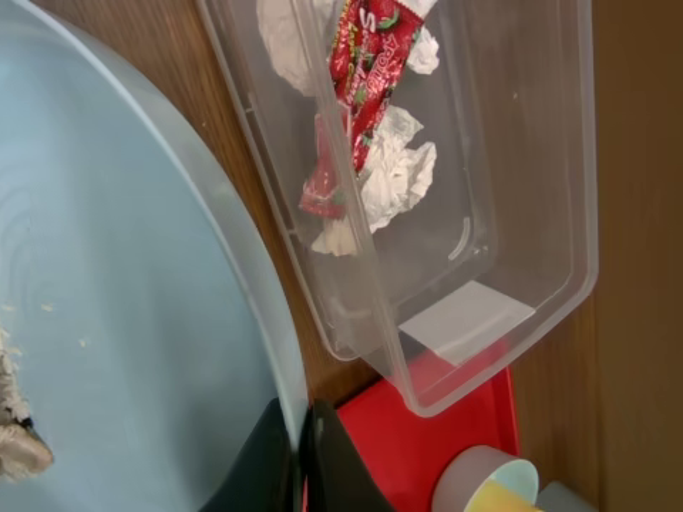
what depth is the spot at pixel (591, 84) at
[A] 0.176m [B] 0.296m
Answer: B
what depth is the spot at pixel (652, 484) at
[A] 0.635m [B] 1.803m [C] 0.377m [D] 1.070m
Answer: A
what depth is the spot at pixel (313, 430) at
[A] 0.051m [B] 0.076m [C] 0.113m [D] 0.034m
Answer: B
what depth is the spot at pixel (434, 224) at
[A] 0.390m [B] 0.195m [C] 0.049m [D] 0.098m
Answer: A
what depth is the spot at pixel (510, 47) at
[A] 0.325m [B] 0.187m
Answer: A
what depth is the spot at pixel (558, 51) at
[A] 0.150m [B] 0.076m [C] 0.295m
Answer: C
